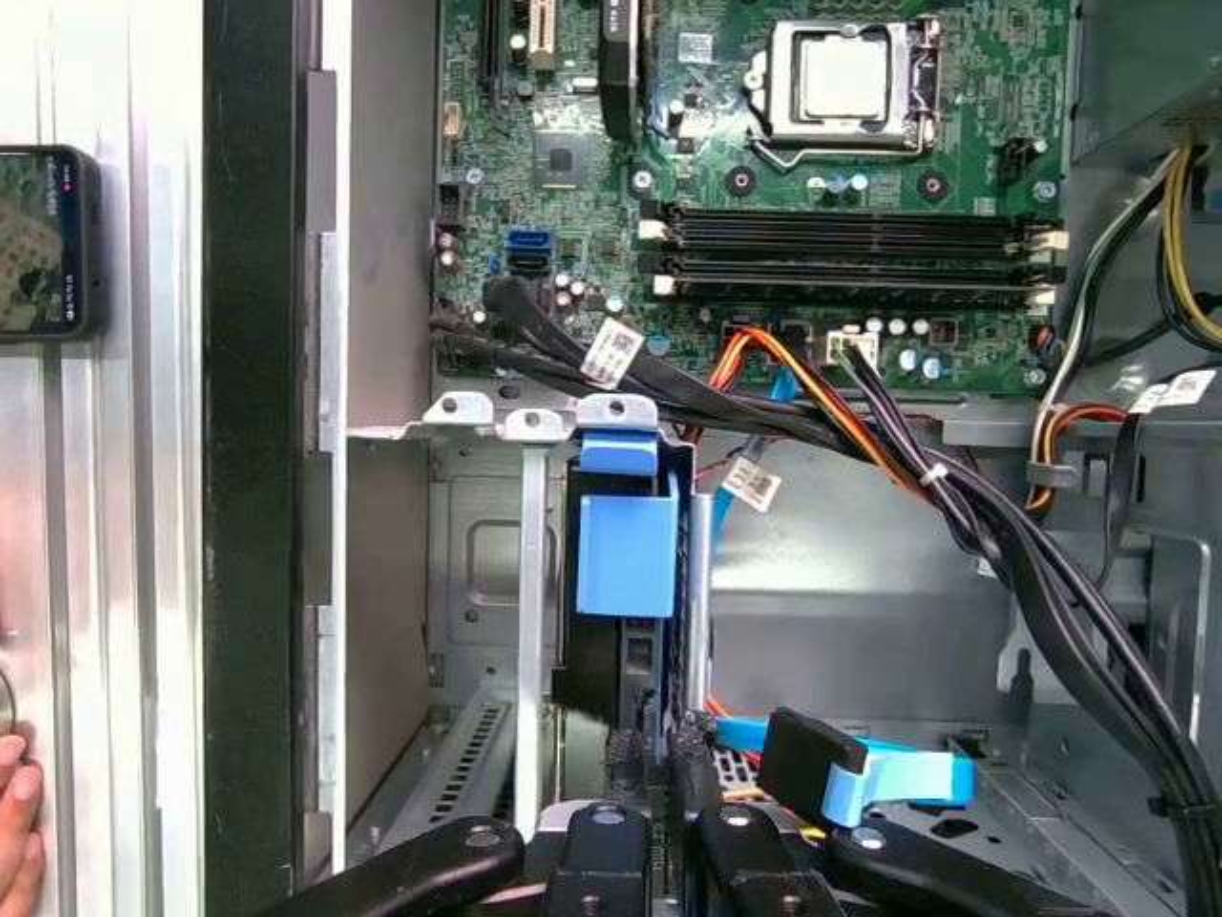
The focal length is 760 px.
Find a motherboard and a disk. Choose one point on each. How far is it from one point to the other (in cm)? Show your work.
Motherboard: pixel (842, 213), depth ≈ 28.9 cm
Disk: pixel (623, 545), depth ≈ 16.3 cm
Difference in the image plane ≈ 14.3 cm
Depth difference = 28.9 - 16.3 = 12.6 cm
Total distance = sqrt(difference in the image plane^2 + depth difference^2) = sqrt(14.3^2 + 12.6^2) = 19.1 cm
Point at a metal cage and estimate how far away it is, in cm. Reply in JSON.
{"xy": [476, 411], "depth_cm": 16.2}
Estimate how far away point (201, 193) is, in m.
0.145
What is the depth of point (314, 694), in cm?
15.5
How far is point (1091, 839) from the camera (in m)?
0.250
